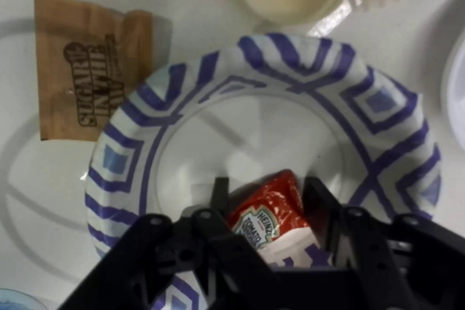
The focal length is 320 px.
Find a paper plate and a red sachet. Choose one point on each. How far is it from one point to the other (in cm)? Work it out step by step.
Paper plate: at (278, 104), depth ≈ 15.7 cm
Red sachet: at (267, 215), depth ≈ 16.8 cm
Gap in the image plane ≈ 5.8 cm
Depth gap = 16.8 - 15.7 = 1.1 cm
Straight-line distance = √(gap in the image plane² + depth gap²) = √(5.8² + 1.1²) = 5.9 cm
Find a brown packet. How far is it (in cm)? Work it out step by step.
Position in the image: (94, 57)
Edges: (37, 70), (152, 69)
Apparent span = √((152 - 37)² + (70 - 69)²) = 115 px
Actual span ≈ 4.6 cm
Depth = focal length · actual span / apparent span = 320 · 4.6 / 115 = 12.8 cm
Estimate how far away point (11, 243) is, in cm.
18.5
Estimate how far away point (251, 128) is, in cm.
16.2
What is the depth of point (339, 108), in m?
0.14
